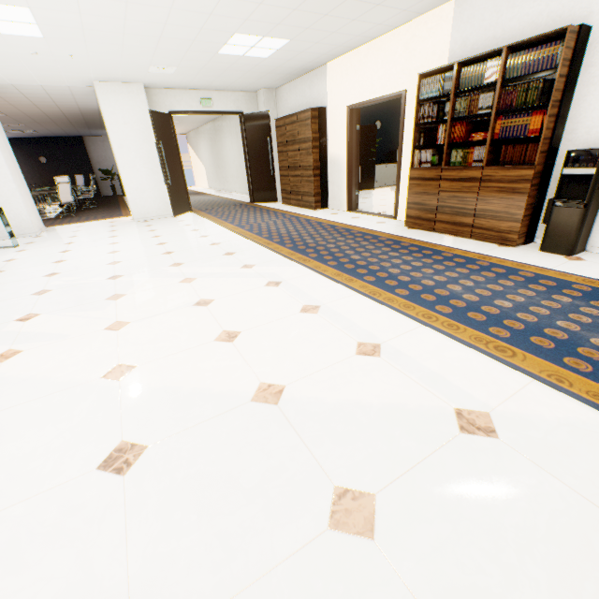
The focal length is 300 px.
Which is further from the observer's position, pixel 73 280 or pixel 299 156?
pixel 299 156

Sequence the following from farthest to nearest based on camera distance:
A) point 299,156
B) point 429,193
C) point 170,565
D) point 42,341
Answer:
point 299,156, point 429,193, point 42,341, point 170,565

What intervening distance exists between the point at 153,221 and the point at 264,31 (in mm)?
4873

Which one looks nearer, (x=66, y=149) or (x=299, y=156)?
(x=299, y=156)

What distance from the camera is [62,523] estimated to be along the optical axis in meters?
1.15

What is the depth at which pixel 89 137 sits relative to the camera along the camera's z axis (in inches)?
634

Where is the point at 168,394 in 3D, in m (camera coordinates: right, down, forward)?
(-0.77, 0.56, 1.76)

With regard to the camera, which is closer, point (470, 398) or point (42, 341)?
point (470, 398)

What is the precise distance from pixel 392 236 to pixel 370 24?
10.8 ft

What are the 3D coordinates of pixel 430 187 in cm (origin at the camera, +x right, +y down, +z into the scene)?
(201, -172, 461)

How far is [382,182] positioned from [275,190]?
14.8 feet

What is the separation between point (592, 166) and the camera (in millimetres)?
3041

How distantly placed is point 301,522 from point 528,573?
2.37ft

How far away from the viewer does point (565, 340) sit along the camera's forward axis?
1.98 meters

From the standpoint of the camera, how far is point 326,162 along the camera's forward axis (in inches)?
285

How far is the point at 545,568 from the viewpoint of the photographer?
94cm

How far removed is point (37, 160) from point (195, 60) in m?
15.1

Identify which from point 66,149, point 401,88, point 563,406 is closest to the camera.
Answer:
point 563,406

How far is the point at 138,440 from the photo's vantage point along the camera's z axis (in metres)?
1.48

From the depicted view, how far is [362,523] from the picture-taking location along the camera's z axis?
3.55 feet

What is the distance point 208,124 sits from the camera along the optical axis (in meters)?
14.2

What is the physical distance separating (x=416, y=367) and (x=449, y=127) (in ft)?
12.7

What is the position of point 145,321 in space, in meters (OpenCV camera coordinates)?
(-1.35, 0.19, 2.63)
